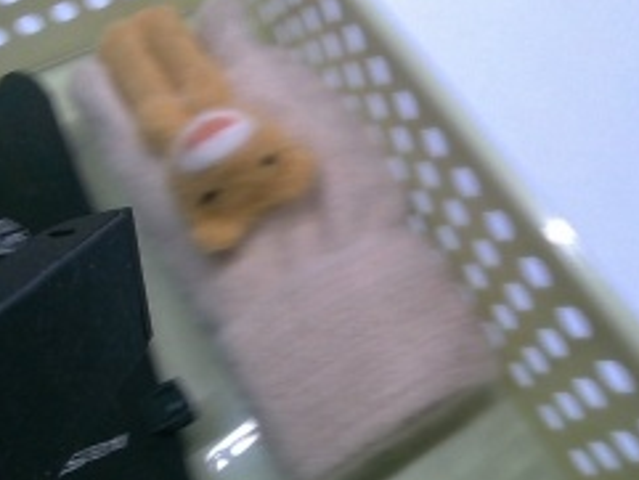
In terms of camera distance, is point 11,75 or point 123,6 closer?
point 11,75

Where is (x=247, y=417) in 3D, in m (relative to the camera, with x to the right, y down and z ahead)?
(-0.023, 0.058, 0.190)

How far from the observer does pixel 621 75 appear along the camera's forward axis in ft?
0.814

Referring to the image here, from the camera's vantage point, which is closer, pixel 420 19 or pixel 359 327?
pixel 359 327

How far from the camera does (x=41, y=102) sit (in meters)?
0.225

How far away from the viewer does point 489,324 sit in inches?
6.94

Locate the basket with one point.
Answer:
[568, 327]

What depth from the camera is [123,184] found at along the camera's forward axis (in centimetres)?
20.9

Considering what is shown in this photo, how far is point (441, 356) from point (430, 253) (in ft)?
0.114

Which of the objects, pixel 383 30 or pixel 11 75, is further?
pixel 11 75

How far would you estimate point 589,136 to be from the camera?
0.234 m

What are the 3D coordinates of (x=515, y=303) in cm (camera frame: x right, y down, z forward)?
(5.6, 1.8, 15.9)

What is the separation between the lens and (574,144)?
0.233 metres

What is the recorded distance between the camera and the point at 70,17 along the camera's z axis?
25.6 centimetres

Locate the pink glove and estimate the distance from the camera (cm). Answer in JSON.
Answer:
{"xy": [356, 327], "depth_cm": 17.3}

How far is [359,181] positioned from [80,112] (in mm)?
109

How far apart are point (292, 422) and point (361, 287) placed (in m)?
0.044

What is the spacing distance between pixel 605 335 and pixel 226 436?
0.120 meters

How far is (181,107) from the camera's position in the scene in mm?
203
